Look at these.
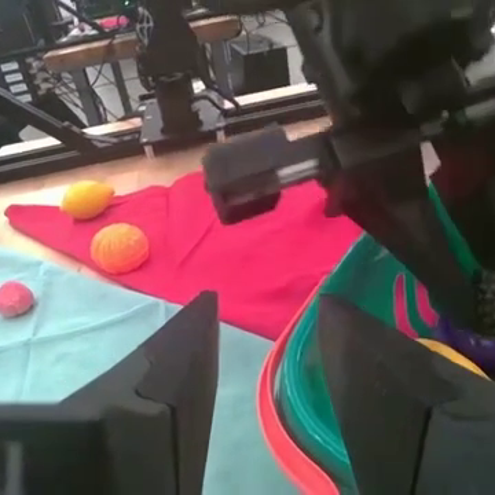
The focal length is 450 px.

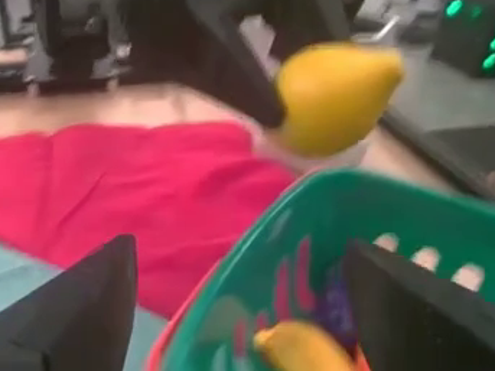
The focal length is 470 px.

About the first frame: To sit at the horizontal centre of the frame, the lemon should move right.
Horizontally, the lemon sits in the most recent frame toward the right.
